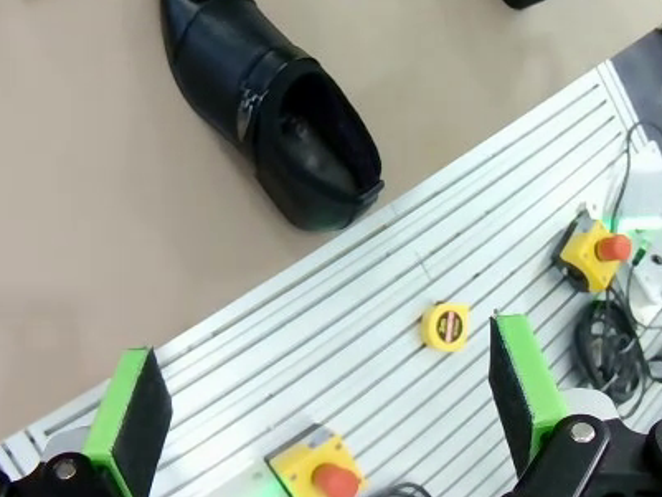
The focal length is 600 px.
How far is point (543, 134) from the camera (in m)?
0.851
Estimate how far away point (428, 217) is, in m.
0.743
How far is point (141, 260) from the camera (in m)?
0.460
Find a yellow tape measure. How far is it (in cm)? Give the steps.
Position in the image: (444, 327)
Edges: (444, 302), (444, 350)
Size in pixels = 350 - 302 = 48 px
True size ≈ 5.8 cm
Depth = focal length * true size / size in pixels = 600 * 5.8 / 48 = 72.5 cm
